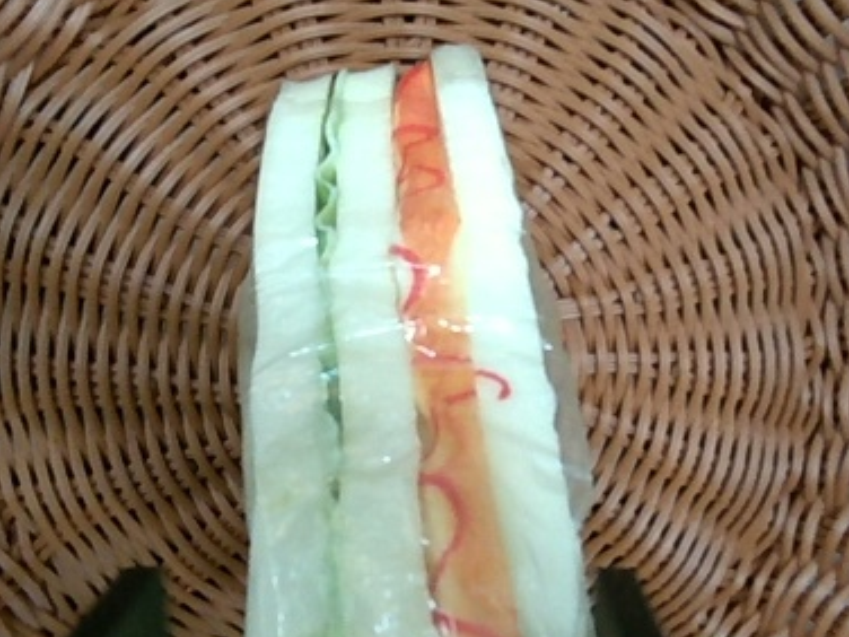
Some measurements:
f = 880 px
- Please say if the basket @ (809, 217) is on the left or right of the tool.
- right
- In the eye-in-hand camera, how far vertically is the sandwich @ (414, 489) from the gripper's approach line?
- up: 3.1cm
- How much do the fingers need to go left or right to get in line with the sandwich @ (414, 489)?
- right: 0.6cm
